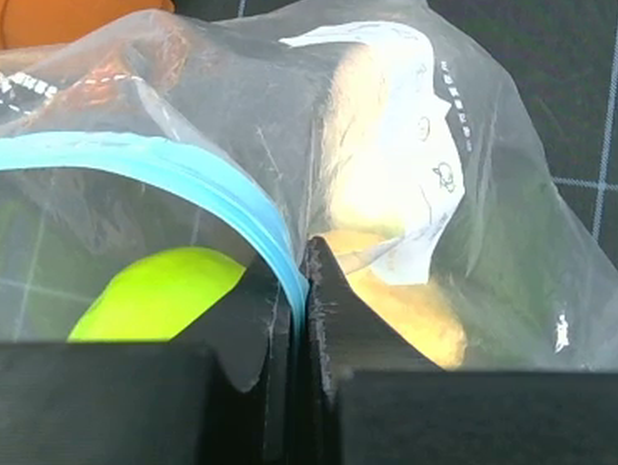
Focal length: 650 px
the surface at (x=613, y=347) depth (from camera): 31.3 centimetres
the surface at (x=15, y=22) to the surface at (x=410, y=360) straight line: 28.7 centimetres
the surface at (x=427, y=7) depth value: 35.3 centimetres
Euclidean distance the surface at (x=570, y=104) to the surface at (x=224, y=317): 28.9 centimetres
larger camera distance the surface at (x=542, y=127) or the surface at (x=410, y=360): the surface at (x=542, y=127)
